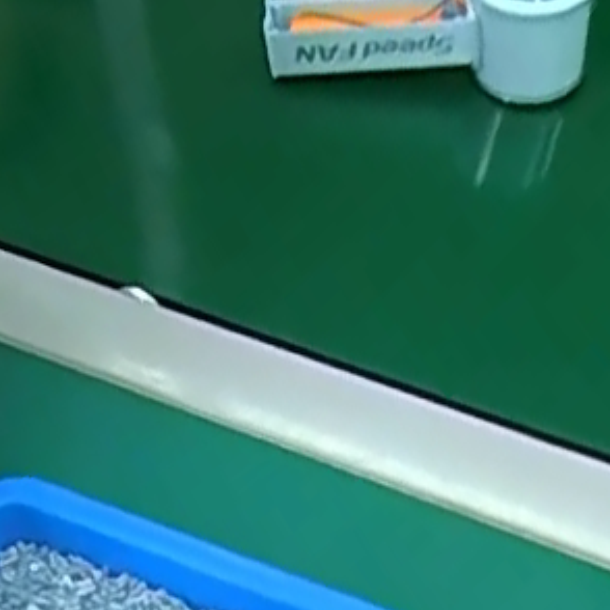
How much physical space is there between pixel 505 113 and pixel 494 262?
0.428 feet

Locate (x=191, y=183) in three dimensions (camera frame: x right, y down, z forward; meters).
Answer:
(-0.074, -0.079, 0.780)

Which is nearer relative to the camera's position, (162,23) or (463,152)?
(463,152)

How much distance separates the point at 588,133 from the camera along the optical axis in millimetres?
697

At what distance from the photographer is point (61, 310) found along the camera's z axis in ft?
1.589

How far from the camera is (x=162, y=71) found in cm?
98.3

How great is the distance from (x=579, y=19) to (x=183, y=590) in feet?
1.039

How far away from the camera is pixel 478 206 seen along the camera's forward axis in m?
0.652

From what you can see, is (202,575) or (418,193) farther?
(418,193)

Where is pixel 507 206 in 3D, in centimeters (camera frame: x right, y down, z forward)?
(11.1, -5.4, 65.4)

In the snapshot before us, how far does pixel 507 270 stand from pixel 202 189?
0.678 ft

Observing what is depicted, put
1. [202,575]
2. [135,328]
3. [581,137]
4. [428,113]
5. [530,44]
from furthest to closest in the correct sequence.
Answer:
[581,137], [428,113], [530,44], [135,328], [202,575]

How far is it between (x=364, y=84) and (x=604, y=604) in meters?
0.296

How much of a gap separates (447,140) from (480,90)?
0.042 metres

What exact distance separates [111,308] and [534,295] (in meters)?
0.335

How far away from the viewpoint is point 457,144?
2.041 feet

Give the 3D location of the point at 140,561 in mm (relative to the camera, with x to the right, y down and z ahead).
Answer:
(-56, 88, 401)

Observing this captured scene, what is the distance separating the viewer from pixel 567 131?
683mm

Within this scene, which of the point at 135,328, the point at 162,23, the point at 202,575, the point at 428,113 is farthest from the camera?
the point at 162,23

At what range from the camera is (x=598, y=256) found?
0.739 metres

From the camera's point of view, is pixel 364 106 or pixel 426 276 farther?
pixel 426 276

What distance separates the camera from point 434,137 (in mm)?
626

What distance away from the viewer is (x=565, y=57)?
558 millimetres
